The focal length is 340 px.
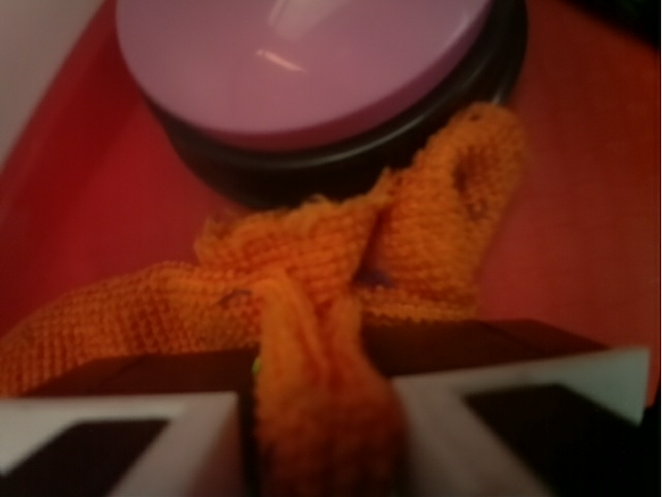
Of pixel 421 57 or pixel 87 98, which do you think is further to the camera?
pixel 87 98

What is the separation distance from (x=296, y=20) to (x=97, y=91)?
0.07 m

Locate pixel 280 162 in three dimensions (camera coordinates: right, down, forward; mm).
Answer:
(-7, -18, 67)

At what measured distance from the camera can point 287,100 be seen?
61 mm

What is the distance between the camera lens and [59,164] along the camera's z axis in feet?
0.32

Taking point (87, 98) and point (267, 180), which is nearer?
point (267, 180)

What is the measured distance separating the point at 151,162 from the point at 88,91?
33 mm

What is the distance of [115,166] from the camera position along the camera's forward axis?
3.80 inches

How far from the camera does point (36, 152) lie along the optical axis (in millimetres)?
98

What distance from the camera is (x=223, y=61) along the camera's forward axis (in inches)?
2.51

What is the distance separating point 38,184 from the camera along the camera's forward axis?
0.323ft

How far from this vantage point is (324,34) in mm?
60

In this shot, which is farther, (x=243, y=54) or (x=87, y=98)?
(x=87, y=98)

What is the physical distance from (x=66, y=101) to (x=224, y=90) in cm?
7.0

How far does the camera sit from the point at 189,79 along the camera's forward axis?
0.07 metres

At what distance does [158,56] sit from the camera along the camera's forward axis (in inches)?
2.59

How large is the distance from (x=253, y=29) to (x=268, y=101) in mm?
15

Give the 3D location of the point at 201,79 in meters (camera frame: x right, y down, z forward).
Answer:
(-0.022, -0.034, 0.064)

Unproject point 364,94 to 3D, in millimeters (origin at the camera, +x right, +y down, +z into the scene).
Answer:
(9, -28, 59)

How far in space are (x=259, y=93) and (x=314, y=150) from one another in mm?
15

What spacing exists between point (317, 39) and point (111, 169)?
0.07m
